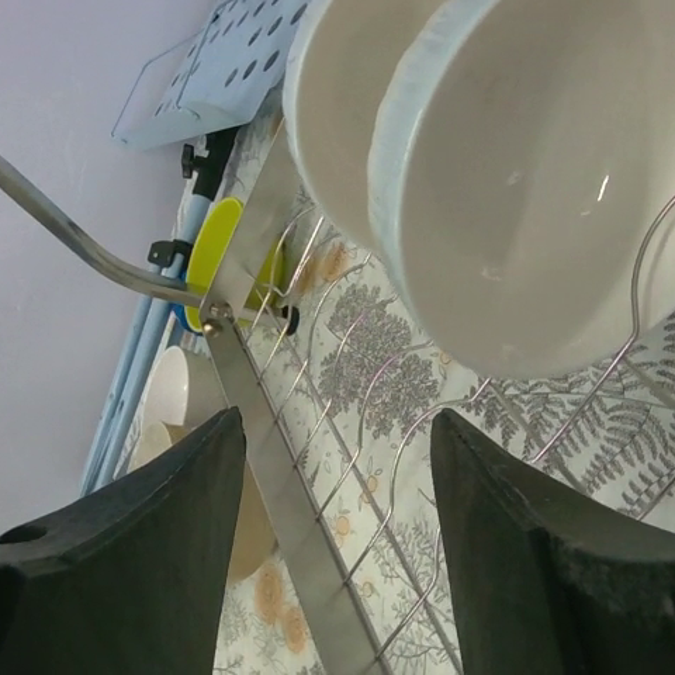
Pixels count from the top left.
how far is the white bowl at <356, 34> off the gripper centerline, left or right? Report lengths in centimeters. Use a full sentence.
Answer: In the left-right direction, the white bowl at <356, 34> is displaced from the claw by 0.6 centimetres right.
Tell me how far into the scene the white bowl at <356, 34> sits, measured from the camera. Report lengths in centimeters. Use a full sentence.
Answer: The camera is separated from the white bowl at <356, 34> by 19.4 centimetres.
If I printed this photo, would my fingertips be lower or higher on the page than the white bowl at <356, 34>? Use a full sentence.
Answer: The fingertips are lower in the photo.
